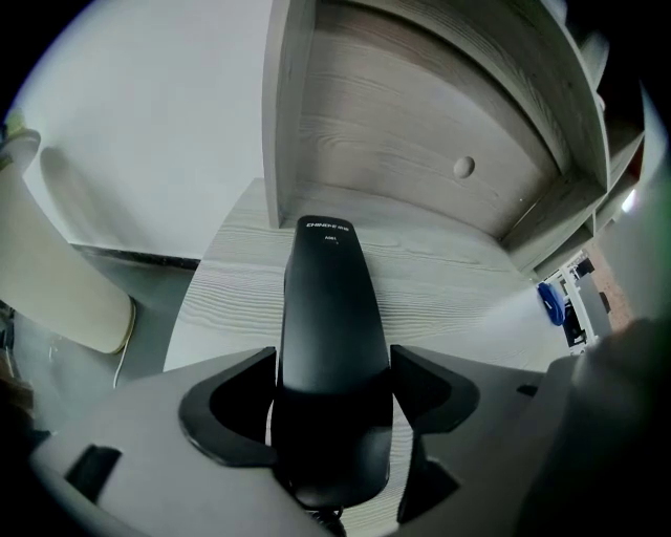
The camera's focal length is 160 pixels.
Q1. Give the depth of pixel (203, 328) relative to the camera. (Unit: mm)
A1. Pixel (203, 328) sits about 102 millimeters away.

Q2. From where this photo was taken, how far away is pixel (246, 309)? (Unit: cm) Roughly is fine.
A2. It's about 12 centimeters away.

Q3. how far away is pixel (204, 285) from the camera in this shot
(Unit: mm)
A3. Somewhere near 122 millimeters.

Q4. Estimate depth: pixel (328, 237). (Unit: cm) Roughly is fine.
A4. Estimated at 13 centimeters.

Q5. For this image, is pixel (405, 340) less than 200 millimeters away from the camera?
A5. Yes.

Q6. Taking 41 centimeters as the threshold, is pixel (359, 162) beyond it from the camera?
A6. No.

